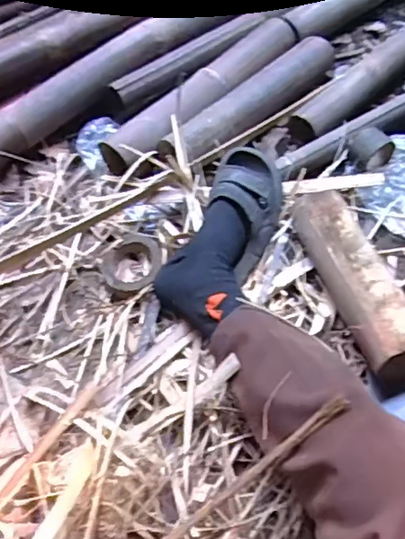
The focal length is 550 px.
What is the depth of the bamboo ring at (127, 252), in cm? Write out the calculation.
Edge pixels: (99, 265), (161, 265)
Real size ≈ 9.1 cm
Size in pixels = 161 − 99 = 62 px
Distance from the camera = focal length × real size / size in pixels = 550 × 9.1 / 62 = 80.7 cm
